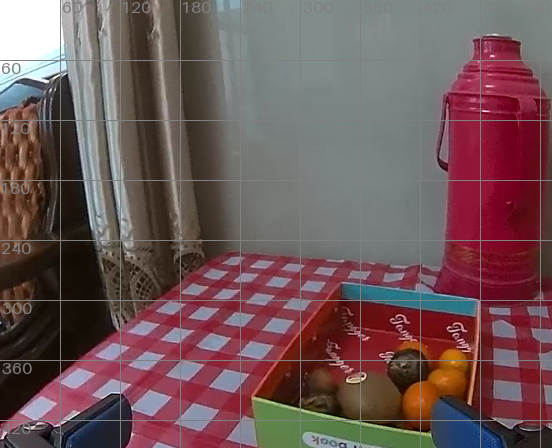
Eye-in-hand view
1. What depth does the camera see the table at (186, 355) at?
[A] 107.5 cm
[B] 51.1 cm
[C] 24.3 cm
[B] 51.1 cm
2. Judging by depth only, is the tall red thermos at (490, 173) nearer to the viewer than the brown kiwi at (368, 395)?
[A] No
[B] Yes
[A] No
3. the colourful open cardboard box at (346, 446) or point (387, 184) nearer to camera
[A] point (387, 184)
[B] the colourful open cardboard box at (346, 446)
[B] the colourful open cardboard box at (346, 446)
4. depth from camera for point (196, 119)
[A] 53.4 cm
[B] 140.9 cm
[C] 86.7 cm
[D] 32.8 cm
[C] 86.7 cm
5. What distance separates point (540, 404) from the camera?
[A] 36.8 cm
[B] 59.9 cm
[A] 36.8 cm
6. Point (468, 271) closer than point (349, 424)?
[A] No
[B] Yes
[A] No
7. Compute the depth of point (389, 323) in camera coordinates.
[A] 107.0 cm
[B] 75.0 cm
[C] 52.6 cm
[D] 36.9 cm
[C] 52.6 cm
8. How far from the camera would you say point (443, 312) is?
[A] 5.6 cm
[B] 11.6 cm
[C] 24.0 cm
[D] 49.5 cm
[D] 49.5 cm
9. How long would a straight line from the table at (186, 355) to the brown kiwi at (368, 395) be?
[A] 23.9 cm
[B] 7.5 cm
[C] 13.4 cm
[A] 23.9 cm
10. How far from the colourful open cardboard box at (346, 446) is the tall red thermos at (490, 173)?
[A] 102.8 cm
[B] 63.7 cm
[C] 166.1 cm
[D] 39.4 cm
[D] 39.4 cm
